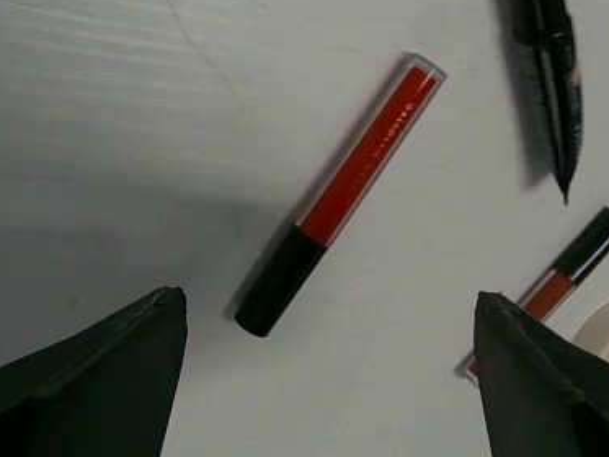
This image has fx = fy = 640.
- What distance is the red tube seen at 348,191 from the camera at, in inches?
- Around 8.1 in.
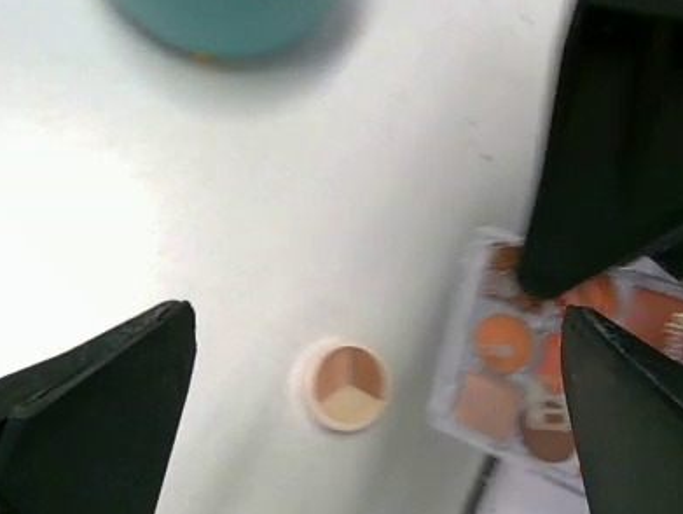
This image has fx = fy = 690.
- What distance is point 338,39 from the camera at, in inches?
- Around 17.2 in.
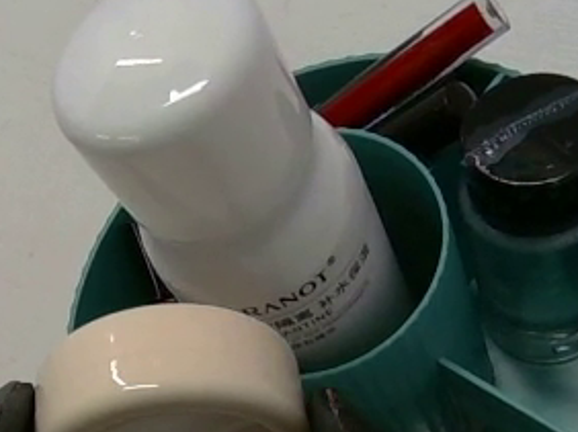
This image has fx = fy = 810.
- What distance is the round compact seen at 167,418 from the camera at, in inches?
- Around 5.0 in.
